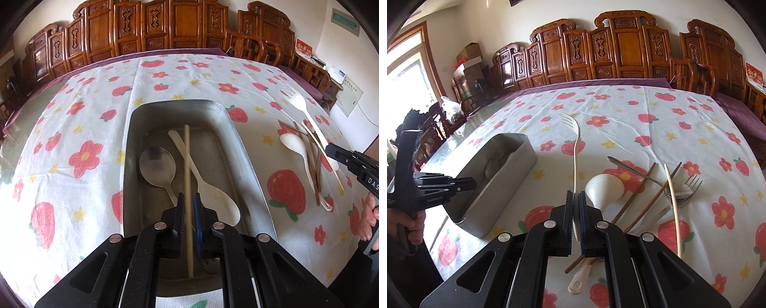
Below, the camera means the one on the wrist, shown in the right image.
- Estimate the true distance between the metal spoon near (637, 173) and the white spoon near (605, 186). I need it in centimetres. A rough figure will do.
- I get 6 cm.
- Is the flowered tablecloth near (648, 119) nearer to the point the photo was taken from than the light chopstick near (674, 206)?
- No.
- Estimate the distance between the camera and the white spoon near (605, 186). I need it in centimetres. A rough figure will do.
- Depth: 18 cm.
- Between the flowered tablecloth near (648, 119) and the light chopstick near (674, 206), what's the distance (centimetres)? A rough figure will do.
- It comes to 24 cm.
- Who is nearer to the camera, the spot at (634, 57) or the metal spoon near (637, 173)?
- Going with the metal spoon near (637, 173).
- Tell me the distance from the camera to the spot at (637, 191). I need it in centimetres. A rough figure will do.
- About 19 cm from the camera.
